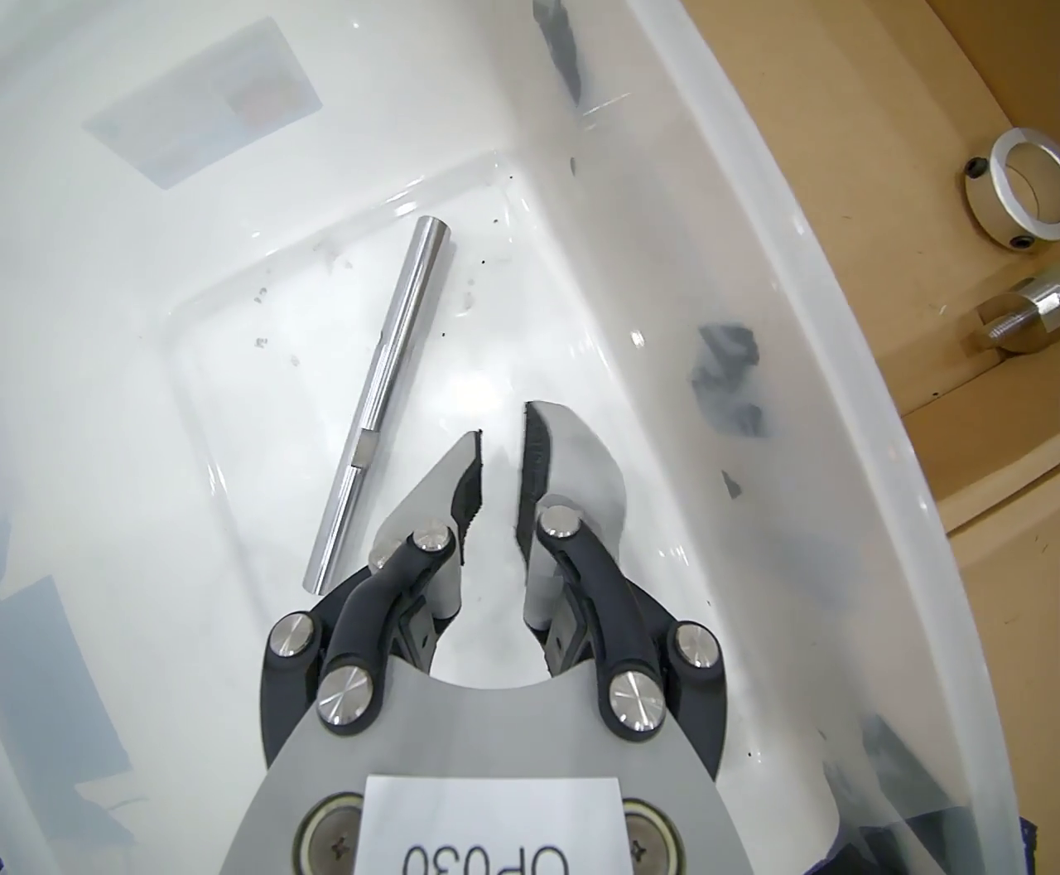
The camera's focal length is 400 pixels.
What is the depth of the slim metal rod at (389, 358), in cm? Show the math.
Real size ≈ 16.1 cm
Edges: (313, 592), (435, 218)
Apparent size = √((435 − 313)² + (592 − 218)²) = 393 px
Depth = focal length × real size ÷ apparent size = 400 × 16.1 ÷ 393 = 16.4 cm
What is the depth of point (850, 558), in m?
0.073
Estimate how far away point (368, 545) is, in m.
0.164
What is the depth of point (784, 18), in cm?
15.5
